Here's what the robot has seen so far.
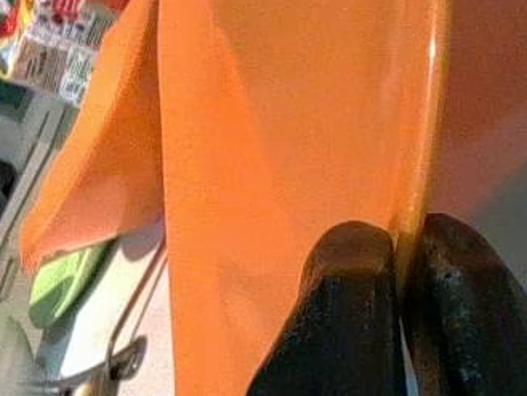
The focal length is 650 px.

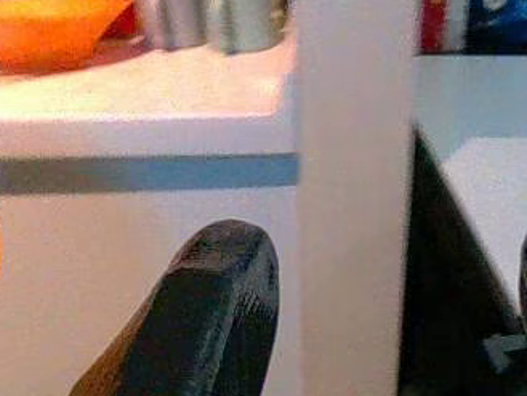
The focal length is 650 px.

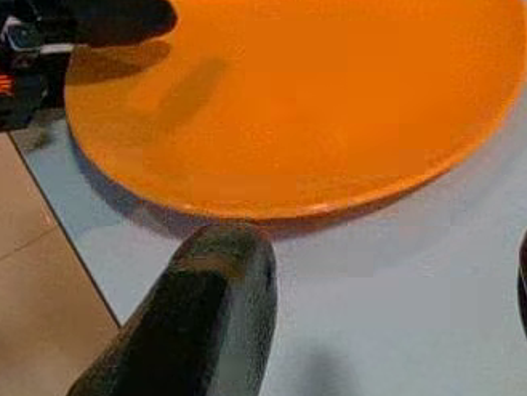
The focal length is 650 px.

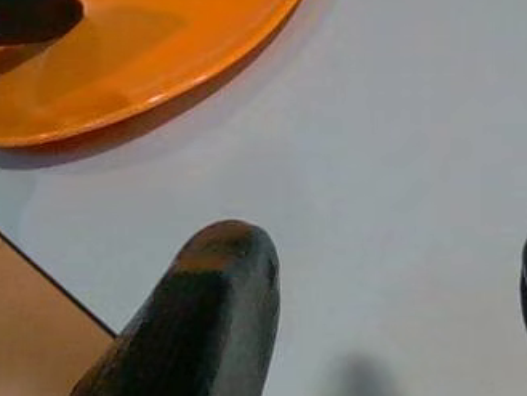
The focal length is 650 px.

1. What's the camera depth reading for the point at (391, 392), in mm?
154 mm or so.
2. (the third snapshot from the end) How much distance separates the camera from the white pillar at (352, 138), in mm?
Maybe 525 mm.
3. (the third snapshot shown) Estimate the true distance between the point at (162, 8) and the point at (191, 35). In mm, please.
The distance is about 46 mm.
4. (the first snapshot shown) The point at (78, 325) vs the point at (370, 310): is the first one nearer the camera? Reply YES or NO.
NO
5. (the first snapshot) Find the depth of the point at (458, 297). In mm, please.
71 mm.
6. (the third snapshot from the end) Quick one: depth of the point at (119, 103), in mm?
Around 566 mm.
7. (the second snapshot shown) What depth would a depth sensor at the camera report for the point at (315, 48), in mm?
It's about 495 mm away.
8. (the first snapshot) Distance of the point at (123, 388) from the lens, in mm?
Roughly 296 mm from the viewpoint.
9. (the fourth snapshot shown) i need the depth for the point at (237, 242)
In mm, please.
Its depth is about 87 mm.
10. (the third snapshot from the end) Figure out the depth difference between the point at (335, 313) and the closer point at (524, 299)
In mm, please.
Just about 508 mm.
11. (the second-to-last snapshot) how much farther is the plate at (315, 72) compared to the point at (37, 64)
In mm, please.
42 mm farther.
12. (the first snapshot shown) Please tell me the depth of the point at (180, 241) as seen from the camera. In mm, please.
258 mm.
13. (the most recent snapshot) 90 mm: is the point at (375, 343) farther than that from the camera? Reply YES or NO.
YES
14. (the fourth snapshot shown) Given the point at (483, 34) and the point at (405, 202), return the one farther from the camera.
The point at (483, 34), I'd say.
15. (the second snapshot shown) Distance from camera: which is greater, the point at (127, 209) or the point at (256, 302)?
The point at (127, 209) lies farther out.
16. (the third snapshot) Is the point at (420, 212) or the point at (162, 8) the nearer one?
Closer: the point at (420, 212)
